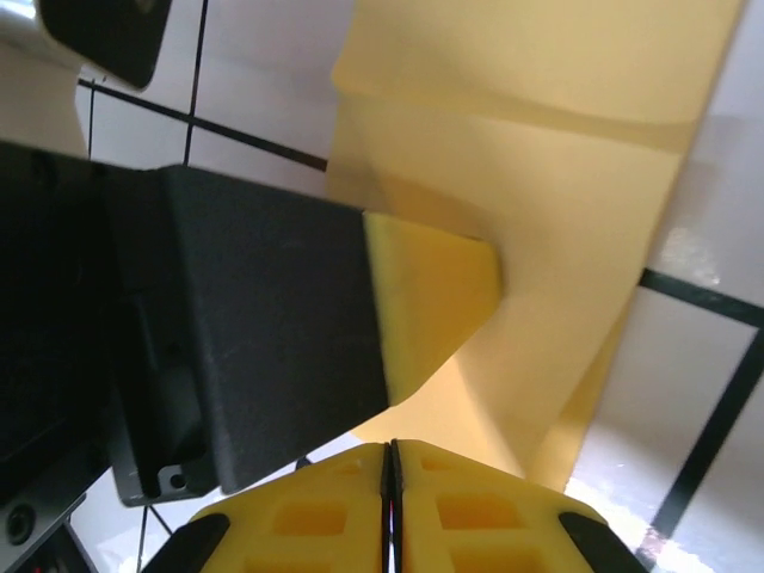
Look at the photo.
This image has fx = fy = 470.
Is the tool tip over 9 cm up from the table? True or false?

False

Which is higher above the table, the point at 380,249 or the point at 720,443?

The point at 380,249

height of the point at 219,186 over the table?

6.3 cm

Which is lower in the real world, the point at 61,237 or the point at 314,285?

The point at 314,285

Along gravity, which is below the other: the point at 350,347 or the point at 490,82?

The point at 490,82

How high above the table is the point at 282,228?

5.6 cm

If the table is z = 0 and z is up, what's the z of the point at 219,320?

6.5 cm

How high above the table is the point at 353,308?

4.8 cm

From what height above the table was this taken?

10.8 cm

